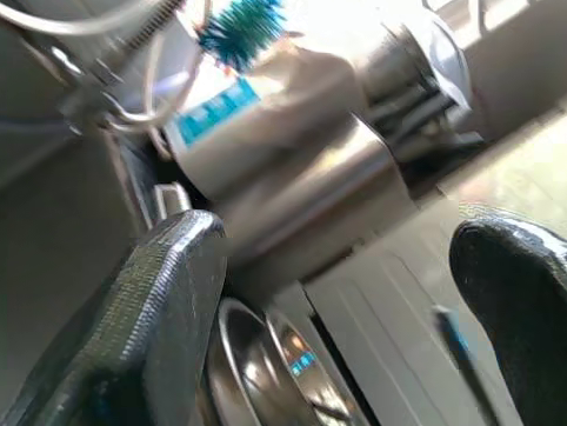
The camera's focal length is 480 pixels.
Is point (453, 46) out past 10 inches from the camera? yes
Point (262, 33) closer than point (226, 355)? no
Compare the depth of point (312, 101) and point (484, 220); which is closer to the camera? point (484, 220)
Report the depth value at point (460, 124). 22.4 inches
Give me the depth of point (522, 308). 3.0 inches
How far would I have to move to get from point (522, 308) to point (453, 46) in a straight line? 23.2 inches
